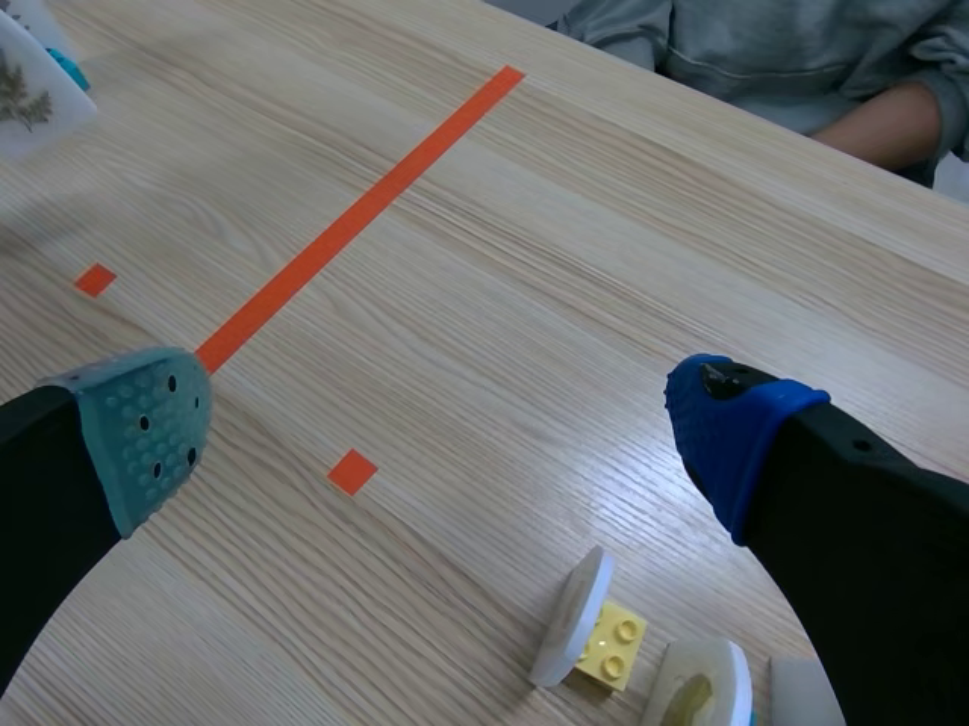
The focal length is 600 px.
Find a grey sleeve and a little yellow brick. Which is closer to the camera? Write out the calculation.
Grey sleeve: pixel (627, 29), depth ≈ 62.7 cm
Little yellow brick: pixel (610, 651), depth ≈ 26.1 cm
Depths: 26.1 < 62.7
Closer: little yellow brick
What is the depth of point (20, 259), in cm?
38.0
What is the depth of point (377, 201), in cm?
40.7
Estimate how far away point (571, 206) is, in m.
0.408
